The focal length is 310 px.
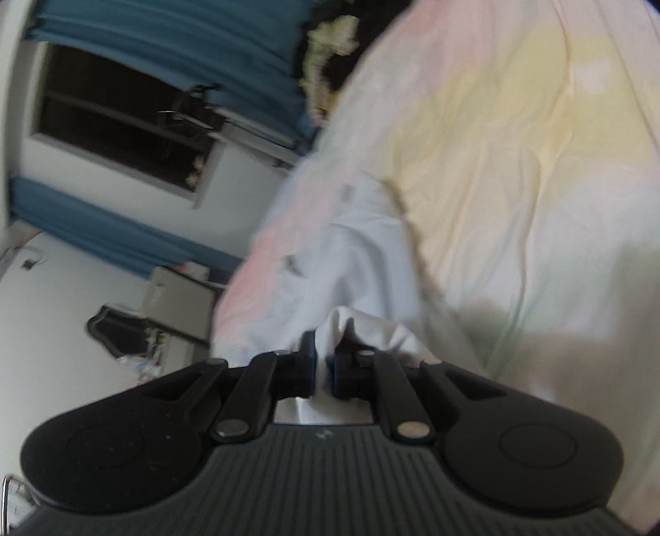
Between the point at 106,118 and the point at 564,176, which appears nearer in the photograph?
the point at 564,176

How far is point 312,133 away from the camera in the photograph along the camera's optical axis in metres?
1.302

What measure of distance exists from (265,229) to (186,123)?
0.853 metres

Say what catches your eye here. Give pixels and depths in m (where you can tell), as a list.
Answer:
- window [124,124]
- bedspread [516,165]: 0.205 m
- cabinet [182,301]: 1.390 m

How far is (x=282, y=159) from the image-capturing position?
147.6 cm

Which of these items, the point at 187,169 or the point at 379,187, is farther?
the point at 187,169

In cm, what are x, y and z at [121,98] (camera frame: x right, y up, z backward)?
(-121.5, 101.6, -135.5)

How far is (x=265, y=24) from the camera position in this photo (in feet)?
3.750

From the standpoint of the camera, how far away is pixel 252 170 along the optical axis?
172.9 cm

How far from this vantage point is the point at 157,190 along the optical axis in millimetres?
1740

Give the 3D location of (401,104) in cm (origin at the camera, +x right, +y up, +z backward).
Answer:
(11.7, 24.2, -40.1)

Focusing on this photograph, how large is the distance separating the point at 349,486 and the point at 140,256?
227.5 cm

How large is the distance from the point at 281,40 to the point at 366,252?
57.91 inches

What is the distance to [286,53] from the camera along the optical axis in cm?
127.4

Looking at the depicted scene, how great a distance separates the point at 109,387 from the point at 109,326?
0.407 meters

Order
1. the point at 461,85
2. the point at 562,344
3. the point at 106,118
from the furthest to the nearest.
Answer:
the point at 106,118, the point at 461,85, the point at 562,344

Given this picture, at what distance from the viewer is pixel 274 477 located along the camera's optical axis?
4.5cm

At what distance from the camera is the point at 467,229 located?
0.785 feet
